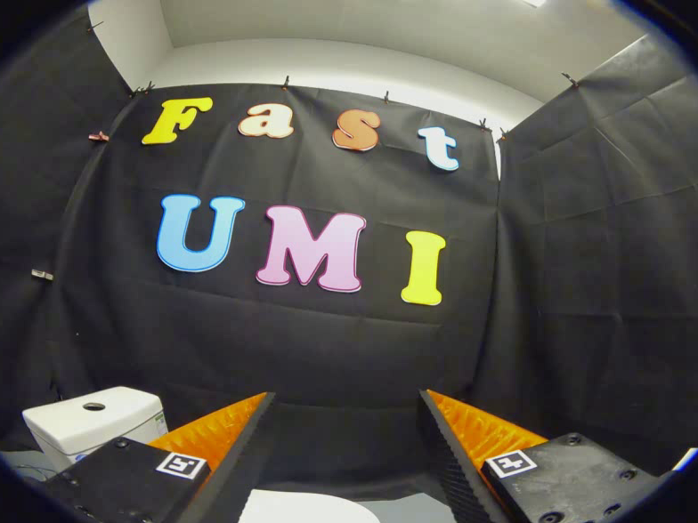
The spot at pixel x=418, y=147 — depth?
111.8 cm

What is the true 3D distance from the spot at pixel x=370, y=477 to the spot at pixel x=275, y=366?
76.4 cm

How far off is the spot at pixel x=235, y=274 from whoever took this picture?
92.0 cm

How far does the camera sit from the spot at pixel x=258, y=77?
108.9 cm

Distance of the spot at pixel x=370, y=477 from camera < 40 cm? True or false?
false

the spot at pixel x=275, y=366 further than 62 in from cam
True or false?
false

